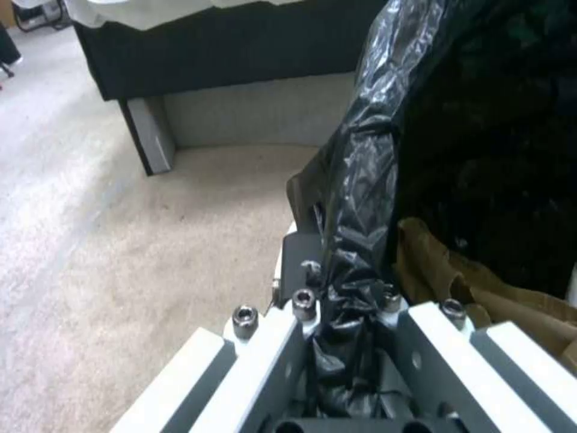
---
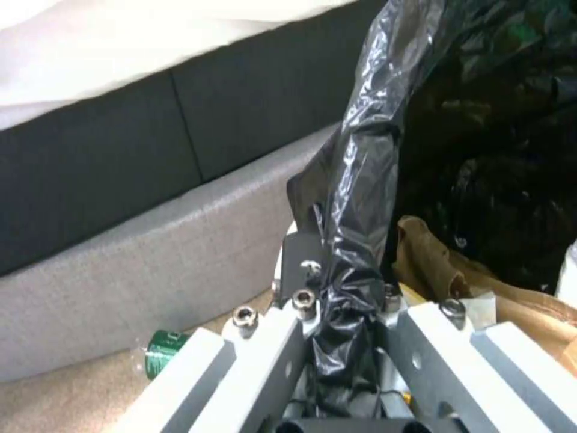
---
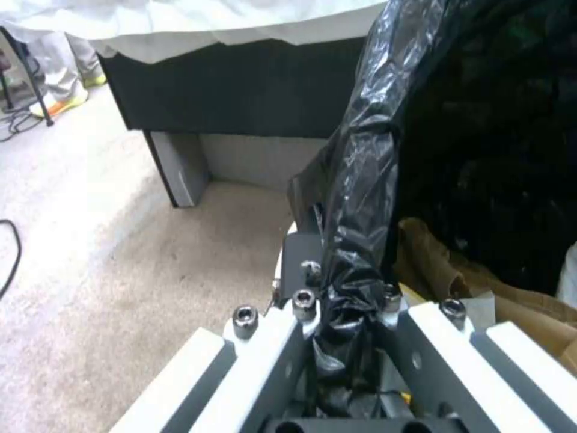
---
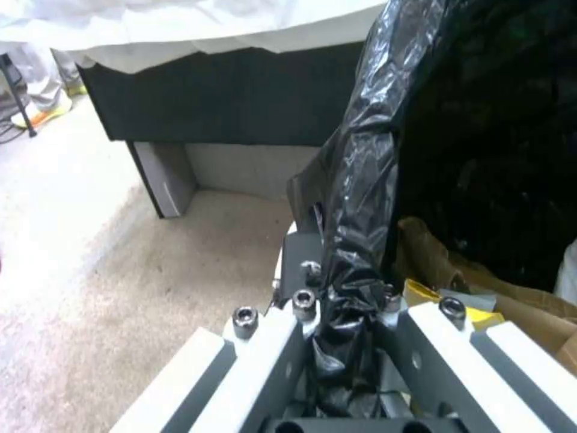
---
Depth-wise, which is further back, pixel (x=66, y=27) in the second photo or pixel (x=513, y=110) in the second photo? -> pixel (x=66, y=27) in the second photo
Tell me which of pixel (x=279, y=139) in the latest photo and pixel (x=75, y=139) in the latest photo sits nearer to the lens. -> That's pixel (x=279, y=139) in the latest photo.
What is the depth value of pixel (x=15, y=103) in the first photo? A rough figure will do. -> 1427 millimetres or so.
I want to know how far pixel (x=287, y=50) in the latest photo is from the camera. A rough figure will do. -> Somewhere near 382 millimetres.
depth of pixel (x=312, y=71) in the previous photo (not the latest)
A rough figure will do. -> It's roughly 419 millimetres from the lens.
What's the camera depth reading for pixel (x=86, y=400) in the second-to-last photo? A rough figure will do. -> Pixel (x=86, y=400) in the second-to-last photo sits about 473 millimetres away.
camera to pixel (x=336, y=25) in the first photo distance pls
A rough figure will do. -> About 592 millimetres from the camera.
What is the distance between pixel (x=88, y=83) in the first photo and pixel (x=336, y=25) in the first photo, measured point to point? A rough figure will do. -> Somewhere around 1447 millimetres.
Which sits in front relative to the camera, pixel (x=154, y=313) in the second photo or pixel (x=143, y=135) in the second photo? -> Pixel (x=143, y=135) in the second photo.
